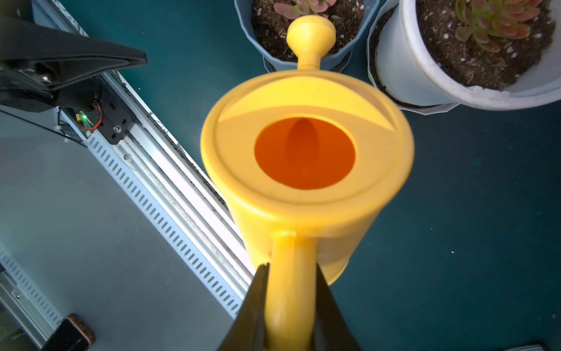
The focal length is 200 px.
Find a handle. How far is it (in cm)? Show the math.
Location: (288, 273)
Endpoints: (267, 289), (315, 291)
Size in the image = √((315 − 267)² + (291 − 289)²) = 48 px
Physical size ≈ 1.4 cm
Distance from the camera = focal length × physical size / size in the image = 200 × 1.4 / 48 = 5.8 cm
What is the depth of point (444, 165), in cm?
30.0
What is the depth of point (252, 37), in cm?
19.5
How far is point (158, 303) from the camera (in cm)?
40.3
